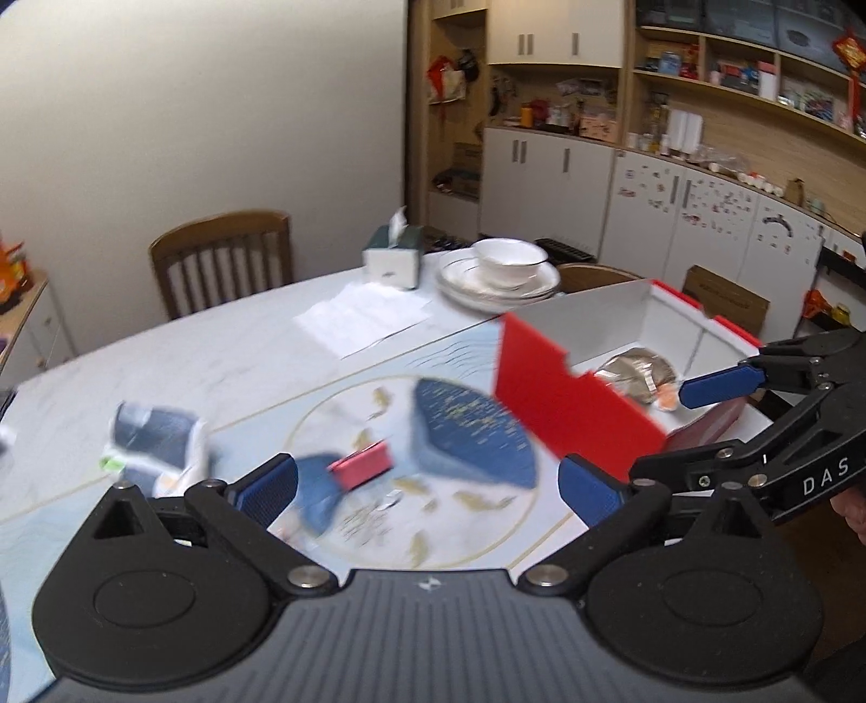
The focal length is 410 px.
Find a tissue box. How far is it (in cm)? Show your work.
Location: (395, 267)
Opposite edges: (363, 256), (420, 257)
Span in the image = sqrt((420 - 363)**2 + (257 - 256)**2) = 57 px
True span ~ 9.6 cm
Distance = focal length * true span / span in the image = 410 * 9.6 / 57 = 69.1 cm
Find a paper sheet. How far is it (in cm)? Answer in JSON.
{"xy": [365, 313], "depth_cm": 60.6}
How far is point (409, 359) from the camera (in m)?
0.517
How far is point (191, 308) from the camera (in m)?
1.144
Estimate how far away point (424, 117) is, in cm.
282.4
